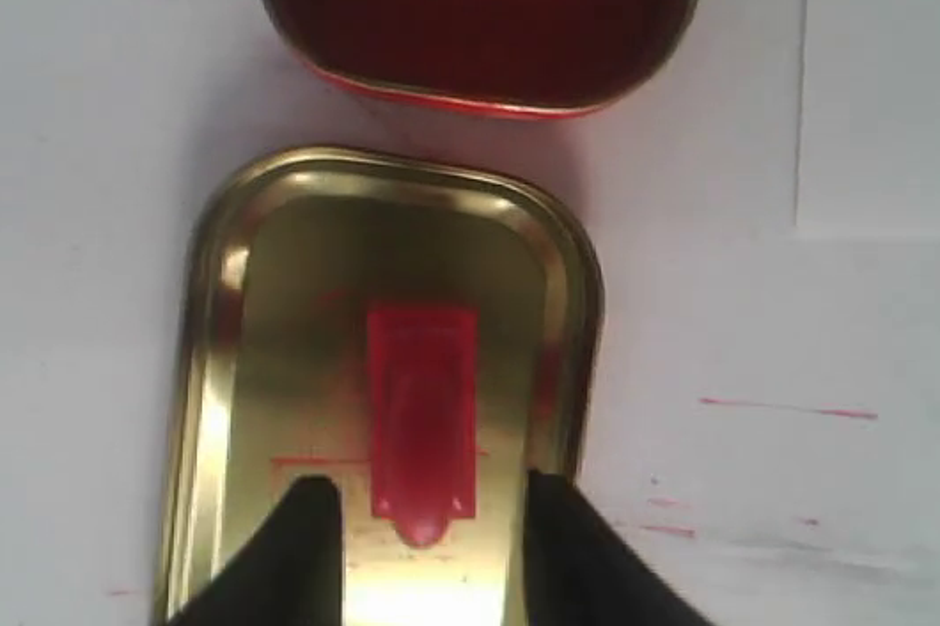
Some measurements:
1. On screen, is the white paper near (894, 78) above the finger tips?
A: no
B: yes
B
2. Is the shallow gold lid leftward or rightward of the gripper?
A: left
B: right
A
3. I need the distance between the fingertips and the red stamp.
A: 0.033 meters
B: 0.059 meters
A
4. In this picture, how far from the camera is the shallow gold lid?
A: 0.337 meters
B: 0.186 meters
B
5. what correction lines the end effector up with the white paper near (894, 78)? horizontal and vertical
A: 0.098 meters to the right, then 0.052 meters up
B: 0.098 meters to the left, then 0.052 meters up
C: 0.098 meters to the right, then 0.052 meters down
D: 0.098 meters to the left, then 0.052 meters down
A
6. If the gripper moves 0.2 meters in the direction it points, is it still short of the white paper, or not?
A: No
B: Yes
A
